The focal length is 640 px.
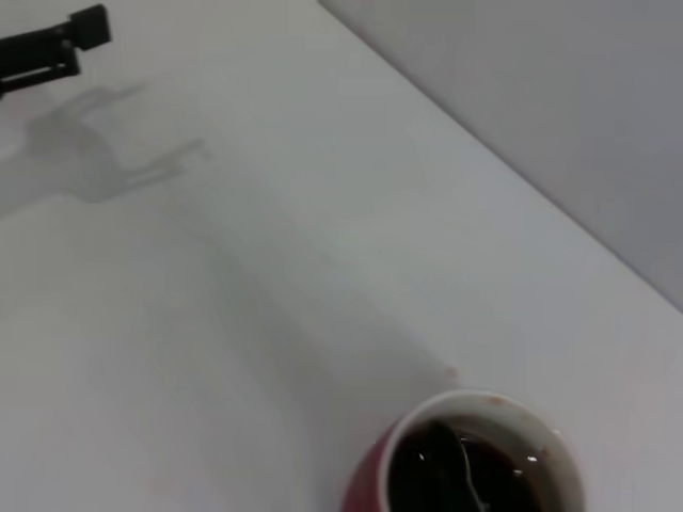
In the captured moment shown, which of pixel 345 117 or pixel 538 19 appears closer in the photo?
pixel 538 19

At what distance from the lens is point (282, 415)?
0.332m

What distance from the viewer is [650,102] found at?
1.137 feet

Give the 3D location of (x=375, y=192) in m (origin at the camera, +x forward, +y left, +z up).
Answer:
(0.431, -0.018, 0.044)

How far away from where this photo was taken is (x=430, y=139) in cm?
46.9

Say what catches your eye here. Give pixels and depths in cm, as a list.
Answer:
- blue spoon [466,475]: 28.9 cm
- cup [368,486]: 24.8 cm

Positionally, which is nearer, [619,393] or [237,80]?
[619,393]

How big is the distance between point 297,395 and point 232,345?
4.6cm

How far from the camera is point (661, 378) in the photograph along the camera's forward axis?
14.74 inches

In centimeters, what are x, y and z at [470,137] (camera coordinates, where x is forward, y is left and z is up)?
(47.5, -8.9, 8.8)

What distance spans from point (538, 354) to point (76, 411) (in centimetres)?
24.9

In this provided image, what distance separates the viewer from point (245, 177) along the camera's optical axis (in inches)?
16.74

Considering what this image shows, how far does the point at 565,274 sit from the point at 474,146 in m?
0.118

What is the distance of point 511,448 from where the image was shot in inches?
10.66

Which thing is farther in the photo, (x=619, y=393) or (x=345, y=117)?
(x=345, y=117)

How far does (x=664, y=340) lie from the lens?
390 mm

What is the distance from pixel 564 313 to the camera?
393mm

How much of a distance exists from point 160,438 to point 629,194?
0.975 ft
